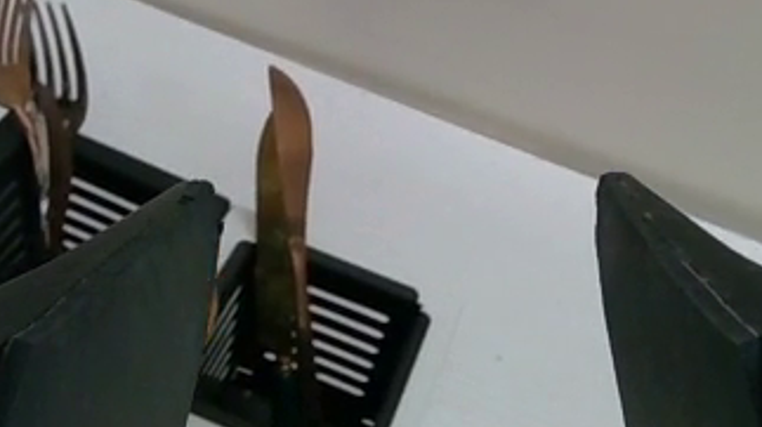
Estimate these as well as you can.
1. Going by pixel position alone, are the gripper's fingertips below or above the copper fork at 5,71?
below
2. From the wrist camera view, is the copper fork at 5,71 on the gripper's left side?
yep
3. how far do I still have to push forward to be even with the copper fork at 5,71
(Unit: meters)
0.172m
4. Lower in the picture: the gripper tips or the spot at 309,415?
the spot at 309,415
